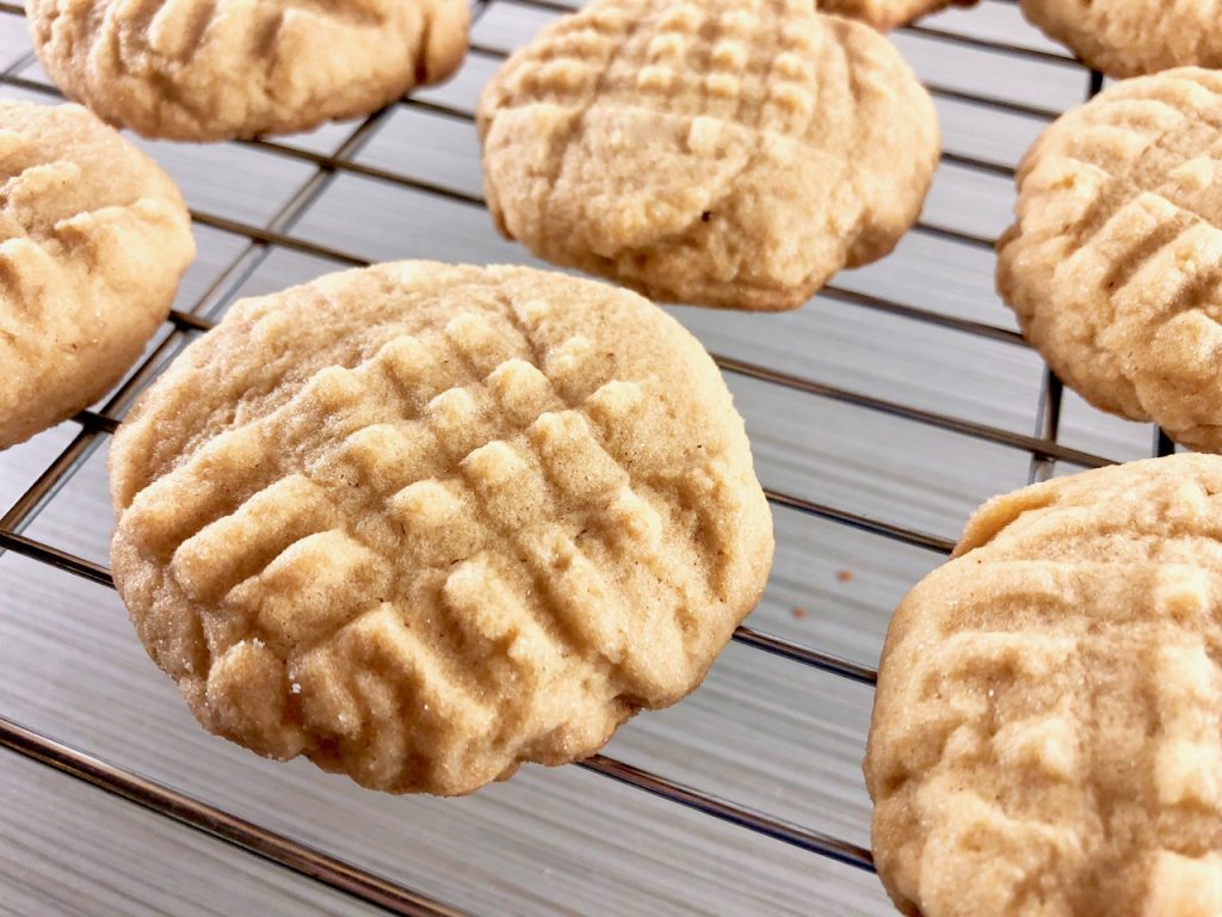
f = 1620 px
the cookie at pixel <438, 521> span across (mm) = 60
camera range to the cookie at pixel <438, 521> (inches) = 5.8
